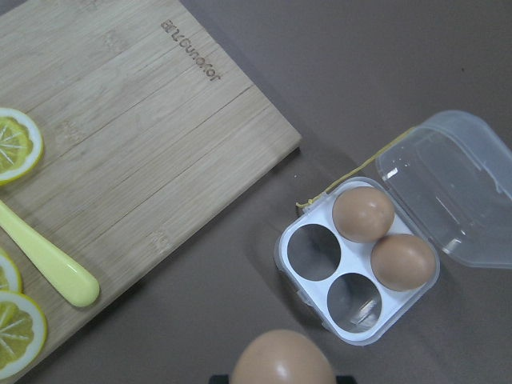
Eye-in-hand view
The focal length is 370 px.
The true width of the orange-brown egg at [404, 263] is 4 centimeters.
Relative to the camera, the orange-brown egg at [404, 263] sits at a depth of 26 centimeters.
